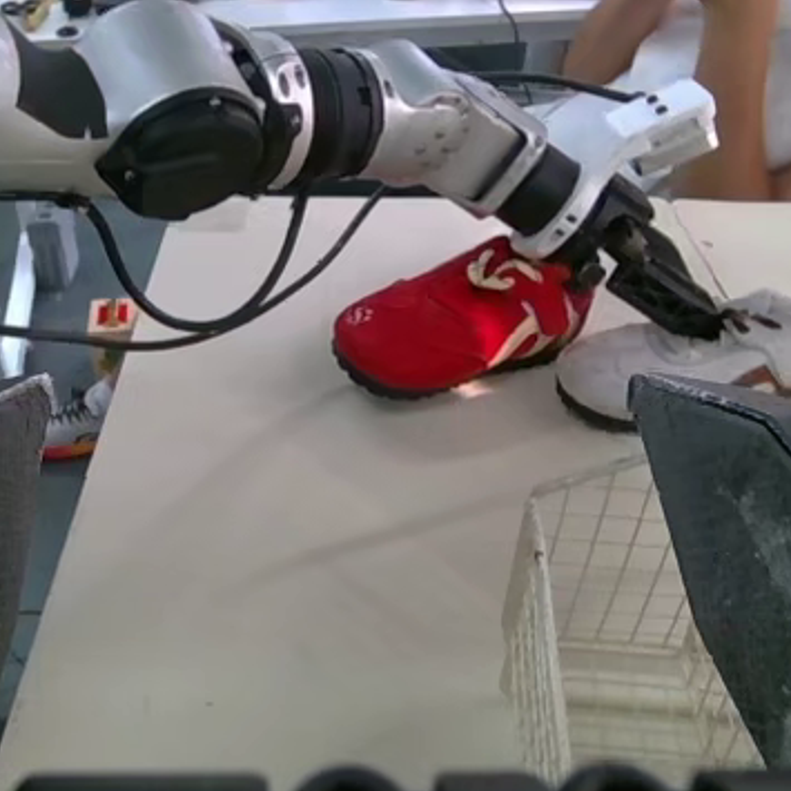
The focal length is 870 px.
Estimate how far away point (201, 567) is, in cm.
39.9
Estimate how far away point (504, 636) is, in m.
0.351
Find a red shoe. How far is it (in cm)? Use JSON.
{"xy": [491, 313], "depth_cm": 47.8}
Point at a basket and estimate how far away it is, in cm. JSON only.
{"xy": [609, 671], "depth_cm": 35.2}
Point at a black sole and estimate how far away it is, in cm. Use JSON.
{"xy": [549, 357], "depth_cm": 50.9}
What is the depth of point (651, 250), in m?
0.464
